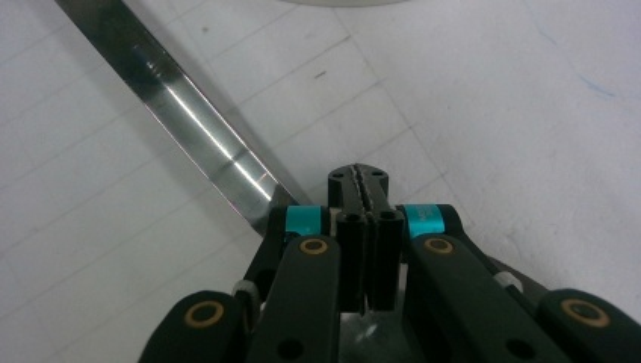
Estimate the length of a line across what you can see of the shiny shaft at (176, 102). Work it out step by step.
Real size ≈ 1.7 cm
Endpoints: (157, 120), (196, 86)
Size in the image = √((196 - 157)² + (120 - 86)²) = 52 px
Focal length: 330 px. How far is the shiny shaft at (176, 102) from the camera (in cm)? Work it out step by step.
Distance from the camera = focal length × real size / size in the image = 330 × 1.7 / 52 = 10.8 cm
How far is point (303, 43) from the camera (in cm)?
11.7
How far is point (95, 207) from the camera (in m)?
0.114
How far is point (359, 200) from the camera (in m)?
0.081
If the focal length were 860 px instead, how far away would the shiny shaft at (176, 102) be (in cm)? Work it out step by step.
Distance from the camera = focal length × real size / size in the image = 860 × 1.7 / 52 = 28.1 cm
